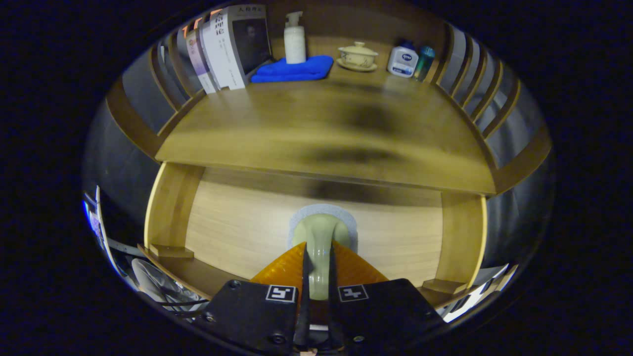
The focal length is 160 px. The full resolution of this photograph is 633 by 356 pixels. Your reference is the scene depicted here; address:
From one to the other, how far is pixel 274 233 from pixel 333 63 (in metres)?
0.42

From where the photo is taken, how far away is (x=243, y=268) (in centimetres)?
18.6

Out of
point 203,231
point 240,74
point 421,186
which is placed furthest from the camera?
point 203,231

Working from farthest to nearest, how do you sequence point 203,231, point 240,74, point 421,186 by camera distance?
point 203,231
point 240,74
point 421,186

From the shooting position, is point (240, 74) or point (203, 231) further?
point (203, 231)

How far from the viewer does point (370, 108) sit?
0.612 ft

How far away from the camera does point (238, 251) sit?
20.0 cm

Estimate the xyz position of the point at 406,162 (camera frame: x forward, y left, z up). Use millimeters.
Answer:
(147, -88, 22)

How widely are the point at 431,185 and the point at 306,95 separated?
210 millimetres

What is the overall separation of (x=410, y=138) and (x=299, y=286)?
0.651ft

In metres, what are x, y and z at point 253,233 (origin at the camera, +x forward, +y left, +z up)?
(0.216, 0.103, -0.093)

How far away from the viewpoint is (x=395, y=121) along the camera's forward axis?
176 mm

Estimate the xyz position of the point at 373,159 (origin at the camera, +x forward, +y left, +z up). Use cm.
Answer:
(14.8, -5.1, 2.4)

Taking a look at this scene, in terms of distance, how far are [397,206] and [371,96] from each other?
205 millimetres

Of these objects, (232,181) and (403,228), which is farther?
(232,181)

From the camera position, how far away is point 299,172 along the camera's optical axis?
14.2 cm

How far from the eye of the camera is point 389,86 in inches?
8.99

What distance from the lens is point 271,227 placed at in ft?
0.73

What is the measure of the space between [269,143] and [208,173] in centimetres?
20.5

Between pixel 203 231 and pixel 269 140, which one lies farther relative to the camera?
pixel 203 231

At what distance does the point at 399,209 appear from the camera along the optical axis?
0.23 metres

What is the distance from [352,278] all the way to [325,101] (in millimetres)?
222

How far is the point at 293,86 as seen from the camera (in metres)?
0.21
